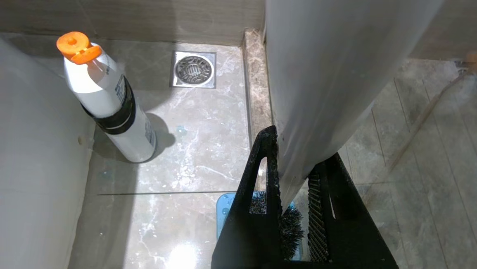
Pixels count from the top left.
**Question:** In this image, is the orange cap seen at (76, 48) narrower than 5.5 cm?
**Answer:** Yes.

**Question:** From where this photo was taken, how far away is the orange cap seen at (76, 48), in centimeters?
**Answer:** 28 cm.

